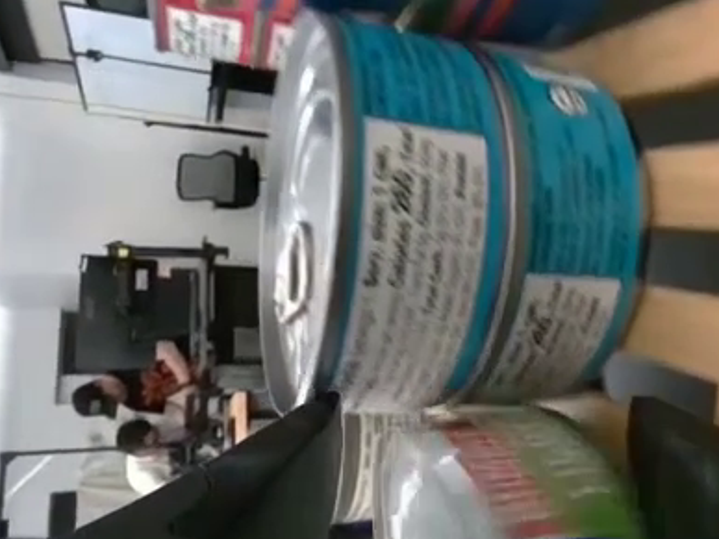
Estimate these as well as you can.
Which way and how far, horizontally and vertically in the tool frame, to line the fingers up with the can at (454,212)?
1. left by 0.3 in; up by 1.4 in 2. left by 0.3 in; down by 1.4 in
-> 1
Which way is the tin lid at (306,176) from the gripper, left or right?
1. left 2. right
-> 1
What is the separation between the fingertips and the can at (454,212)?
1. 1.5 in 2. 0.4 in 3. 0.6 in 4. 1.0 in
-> 1
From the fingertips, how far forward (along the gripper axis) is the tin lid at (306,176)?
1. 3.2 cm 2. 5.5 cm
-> 1
